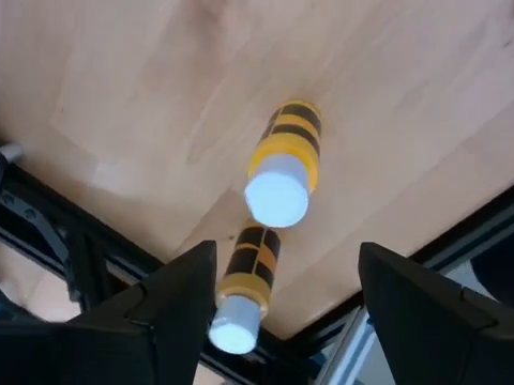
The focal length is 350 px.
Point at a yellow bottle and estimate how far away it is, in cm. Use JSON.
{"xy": [284, 165], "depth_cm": 14.6}
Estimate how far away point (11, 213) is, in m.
0.305
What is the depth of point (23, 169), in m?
0.291
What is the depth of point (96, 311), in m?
0.062
